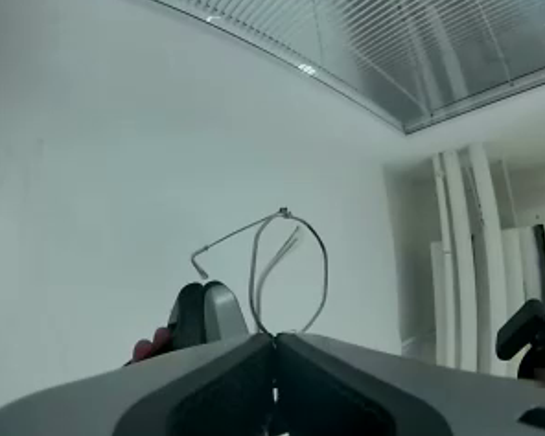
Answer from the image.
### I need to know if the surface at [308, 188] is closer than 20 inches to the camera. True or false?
false

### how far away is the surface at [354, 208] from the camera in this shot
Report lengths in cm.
Close to 136.3 centimetres.

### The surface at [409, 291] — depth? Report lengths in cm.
Depth: 171.8 centimetres.

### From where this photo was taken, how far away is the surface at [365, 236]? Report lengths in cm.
Somewhere near 140.6 centimetres.

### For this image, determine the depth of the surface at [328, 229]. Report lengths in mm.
I'd estimate 1212 millimetres.

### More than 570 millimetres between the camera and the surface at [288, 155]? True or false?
true

